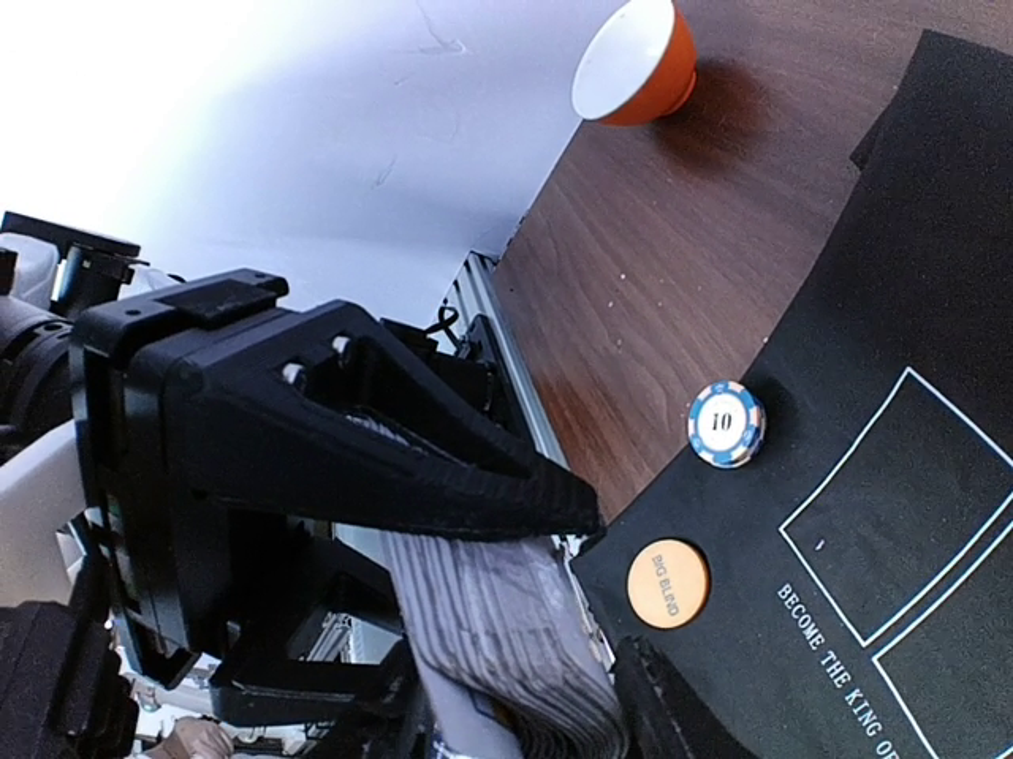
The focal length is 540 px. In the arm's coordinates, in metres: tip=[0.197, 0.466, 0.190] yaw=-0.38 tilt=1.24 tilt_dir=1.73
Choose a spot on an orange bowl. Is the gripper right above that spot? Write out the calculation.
Orange bowl: at (624, 54)
Where the gripper would land: (522, 663)
Error right in the picture: about -0.019 m, after correcting for the viewing angle (in raw pixels, the point is right of the landing spot)
Error up in the picture: about 0.414 m
Picture right, in the arm's axes = (cos(yaw), sin(yaw)) = (cos(-0.38), sin(-0.38)) = (0.929, -0.371)
Picture up, in the arm's axes = (-sin(yaw), cos(yaw)) = (0.371, 0.929)
Move = error right * picture right + error up * picture up = -0.019 * (0.929, -0.371) + 0.414 * (0.371, 0.929) = (0.136, 0.392) m
Target = tip + move = (0.197, 0.466) + (0.136, 0.392) = (0.333, 0.858) m
Distance to move = sqrt(0.136^2 + 0.392^2) = 0.415 m
Lined up (within 0.02 m)? 0.415 >= 0.02, so no
